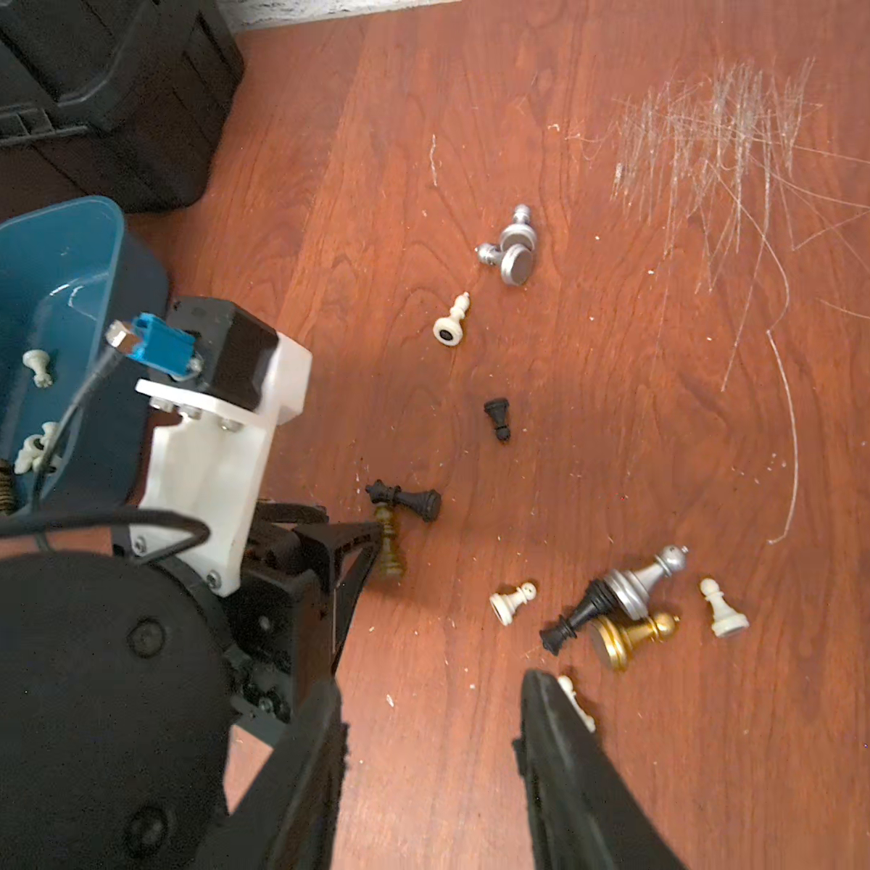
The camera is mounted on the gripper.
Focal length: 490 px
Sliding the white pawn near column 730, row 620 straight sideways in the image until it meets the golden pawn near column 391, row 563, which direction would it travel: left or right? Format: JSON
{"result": "left"}
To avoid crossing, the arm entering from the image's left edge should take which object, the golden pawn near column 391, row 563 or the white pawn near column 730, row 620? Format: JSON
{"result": "the golden pawn"}
